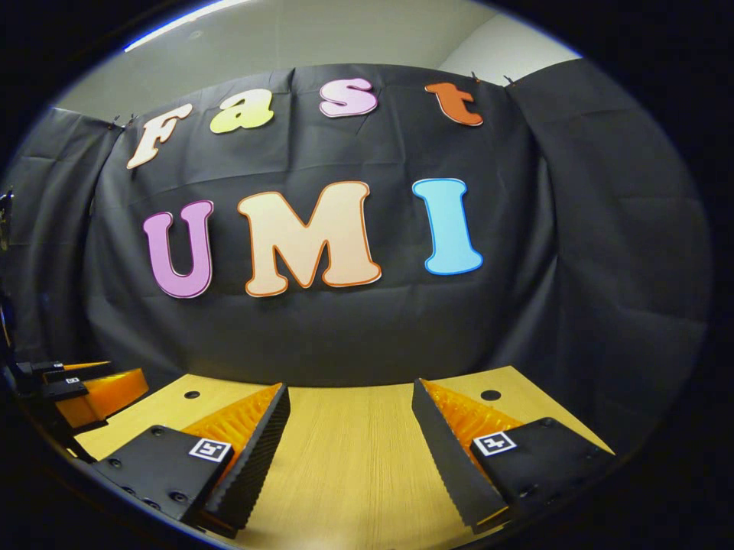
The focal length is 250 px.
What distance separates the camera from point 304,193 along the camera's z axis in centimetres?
67.7

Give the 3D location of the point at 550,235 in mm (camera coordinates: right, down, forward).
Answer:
(672, -165, 698)

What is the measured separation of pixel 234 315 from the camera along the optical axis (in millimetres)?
662

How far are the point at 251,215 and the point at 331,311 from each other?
1.319 feet

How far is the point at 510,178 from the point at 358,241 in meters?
0.606

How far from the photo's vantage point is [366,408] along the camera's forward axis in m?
0.602

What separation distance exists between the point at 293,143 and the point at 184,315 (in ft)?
2.400

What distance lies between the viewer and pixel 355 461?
0.375 m

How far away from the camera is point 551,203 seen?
27.17 inches

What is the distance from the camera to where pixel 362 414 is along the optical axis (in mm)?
571

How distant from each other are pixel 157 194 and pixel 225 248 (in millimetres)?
367

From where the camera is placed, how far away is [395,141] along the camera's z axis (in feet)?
2.259

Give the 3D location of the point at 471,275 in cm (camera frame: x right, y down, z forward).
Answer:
(32.0, 0.0, 70.5)

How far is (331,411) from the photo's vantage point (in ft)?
1.945

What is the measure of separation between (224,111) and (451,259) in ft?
3.398

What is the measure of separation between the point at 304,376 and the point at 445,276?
561 mm

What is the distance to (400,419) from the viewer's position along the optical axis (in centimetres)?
53.0

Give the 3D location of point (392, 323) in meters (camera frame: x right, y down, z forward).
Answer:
(0.076, 0.160, 0.700)
